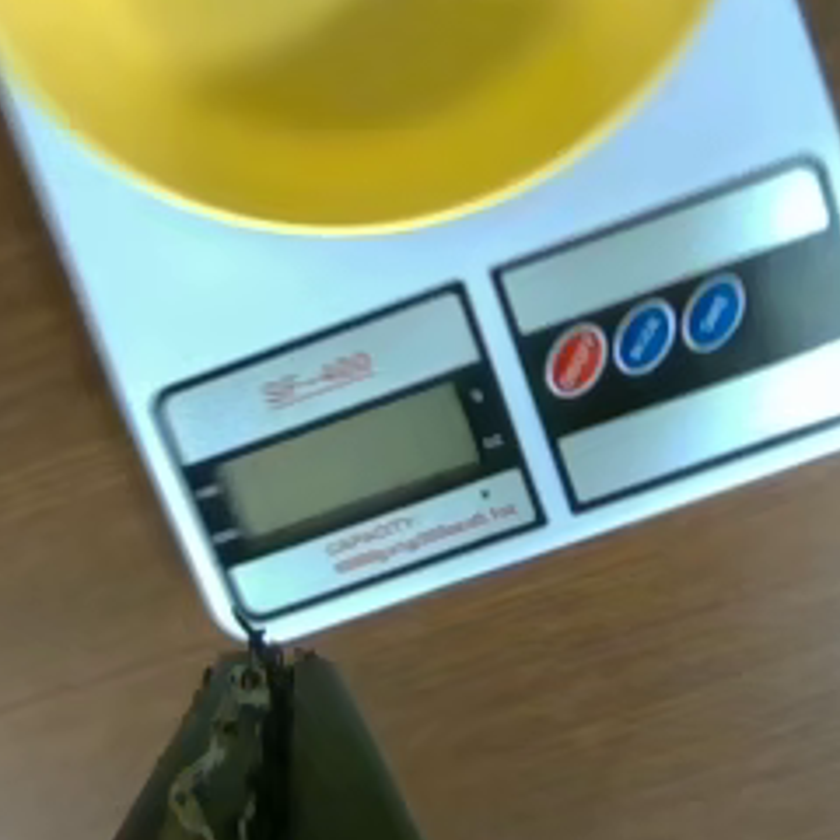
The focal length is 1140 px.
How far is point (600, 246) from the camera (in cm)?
22.7
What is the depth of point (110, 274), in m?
0.231
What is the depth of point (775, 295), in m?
0.229
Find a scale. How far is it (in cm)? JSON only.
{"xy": [439, 397], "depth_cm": 23.4}
